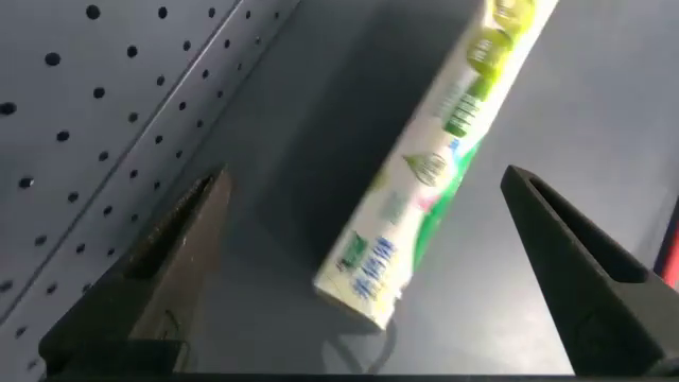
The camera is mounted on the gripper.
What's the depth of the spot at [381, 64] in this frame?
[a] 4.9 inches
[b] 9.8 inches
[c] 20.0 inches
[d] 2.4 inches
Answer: [b]
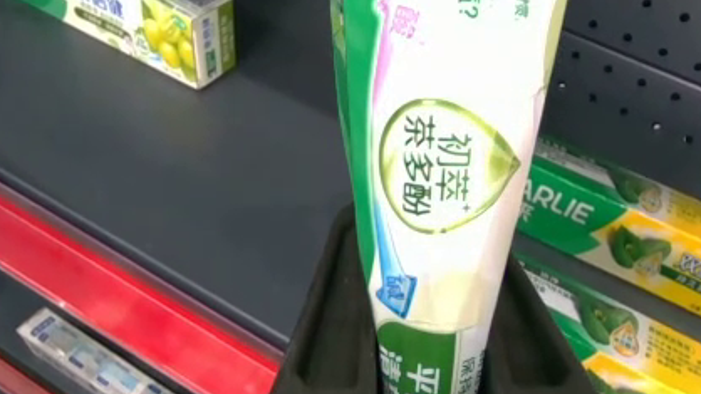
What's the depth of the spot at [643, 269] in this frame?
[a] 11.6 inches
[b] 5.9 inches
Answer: [a]
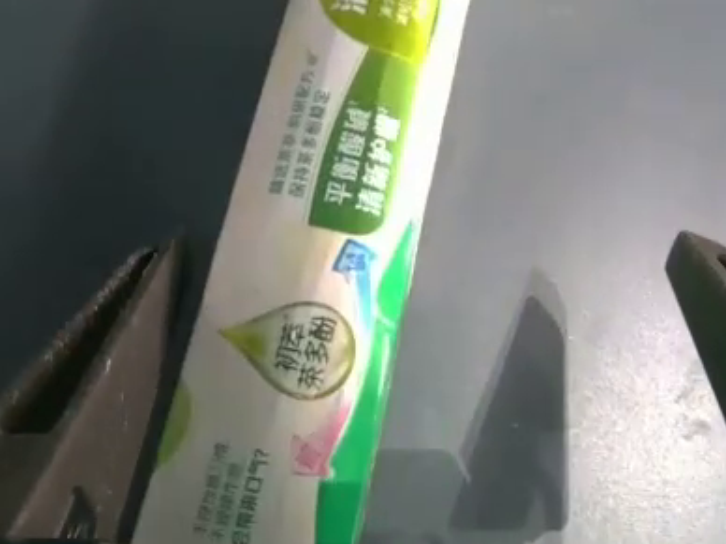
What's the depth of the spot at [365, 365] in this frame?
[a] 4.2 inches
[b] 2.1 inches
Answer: [a]
